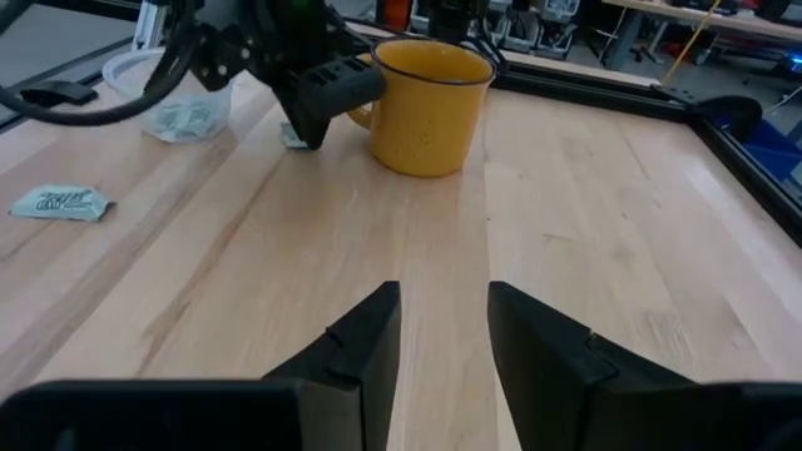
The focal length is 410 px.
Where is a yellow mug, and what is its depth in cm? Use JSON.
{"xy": [421, 119], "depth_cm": 33.5}
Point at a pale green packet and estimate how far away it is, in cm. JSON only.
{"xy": [52, 202], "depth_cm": 28.3}
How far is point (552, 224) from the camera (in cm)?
35.1
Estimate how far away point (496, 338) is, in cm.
9.7
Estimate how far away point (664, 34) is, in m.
3.331
